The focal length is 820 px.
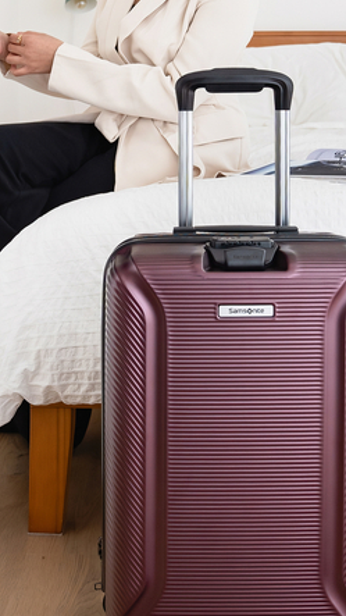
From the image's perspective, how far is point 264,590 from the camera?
996 mm

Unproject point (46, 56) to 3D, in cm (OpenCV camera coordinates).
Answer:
(-24, -48, 152)

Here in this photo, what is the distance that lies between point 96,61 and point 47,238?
0.45m

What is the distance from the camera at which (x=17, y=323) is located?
49.4 inches

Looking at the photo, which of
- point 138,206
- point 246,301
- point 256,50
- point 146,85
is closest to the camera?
point 246,301

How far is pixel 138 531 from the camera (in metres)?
0.98

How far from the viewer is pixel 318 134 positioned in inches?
93.9

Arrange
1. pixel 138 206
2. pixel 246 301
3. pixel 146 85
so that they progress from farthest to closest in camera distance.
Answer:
pixel 146 85 > pixel 138 206 > pixel 246 301

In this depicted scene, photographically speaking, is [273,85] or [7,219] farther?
[7,219]

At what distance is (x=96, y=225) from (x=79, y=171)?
0.48 meters

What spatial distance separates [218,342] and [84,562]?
59 cm

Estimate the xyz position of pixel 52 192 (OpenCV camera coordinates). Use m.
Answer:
(-0.25, -0.24, 1.69)

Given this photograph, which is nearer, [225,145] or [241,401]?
[241,401]

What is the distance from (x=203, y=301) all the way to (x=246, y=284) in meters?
0.05

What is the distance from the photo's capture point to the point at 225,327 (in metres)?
0.93

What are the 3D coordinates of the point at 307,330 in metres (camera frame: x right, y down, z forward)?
(0.15, 0.02, 0.93)

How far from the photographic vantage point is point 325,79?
266cm

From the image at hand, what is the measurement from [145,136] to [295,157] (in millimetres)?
455

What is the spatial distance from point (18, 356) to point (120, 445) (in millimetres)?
347

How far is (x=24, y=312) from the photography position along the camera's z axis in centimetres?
125

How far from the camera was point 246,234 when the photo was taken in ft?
3.23

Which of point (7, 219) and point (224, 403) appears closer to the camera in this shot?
point (224, 403)

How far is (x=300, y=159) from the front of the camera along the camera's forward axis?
1.78 metres
